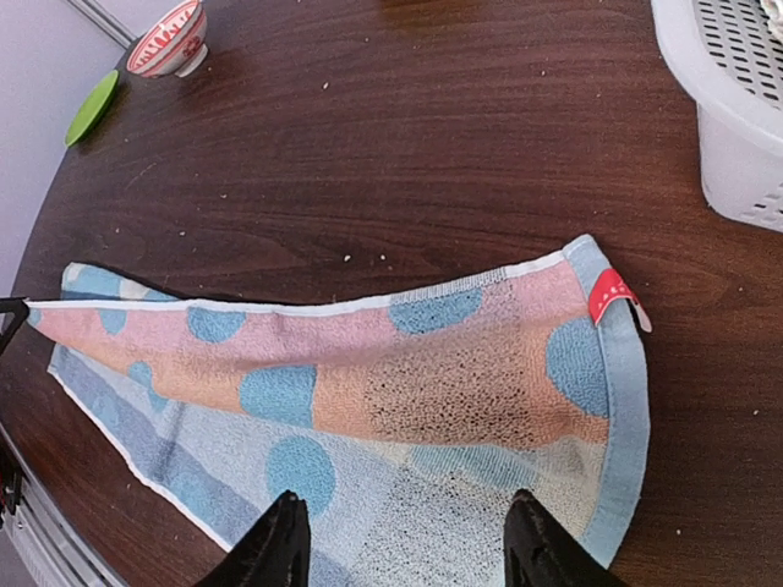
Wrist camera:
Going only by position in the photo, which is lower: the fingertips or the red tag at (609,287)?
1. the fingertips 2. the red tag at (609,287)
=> 1. the fingertips
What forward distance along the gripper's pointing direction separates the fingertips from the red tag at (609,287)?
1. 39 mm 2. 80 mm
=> 2. 80 mm
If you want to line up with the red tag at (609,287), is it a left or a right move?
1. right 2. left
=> 1. right
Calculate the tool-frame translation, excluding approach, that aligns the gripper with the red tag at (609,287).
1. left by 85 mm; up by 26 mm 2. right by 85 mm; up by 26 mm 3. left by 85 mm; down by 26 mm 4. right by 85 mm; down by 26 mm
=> 2. right by 85 mm; up by 26 mm
